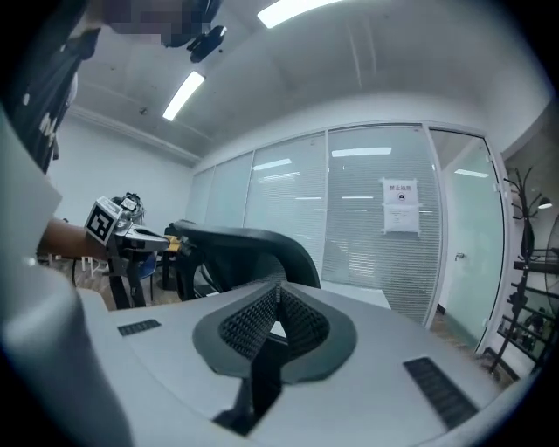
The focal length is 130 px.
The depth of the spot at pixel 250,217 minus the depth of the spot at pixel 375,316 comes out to 164cm.
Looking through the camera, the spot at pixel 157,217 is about 221cm away.
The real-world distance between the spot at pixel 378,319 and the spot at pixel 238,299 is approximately 9cm.
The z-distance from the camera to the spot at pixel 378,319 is 5cm.
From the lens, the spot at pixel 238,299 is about 8cm away.
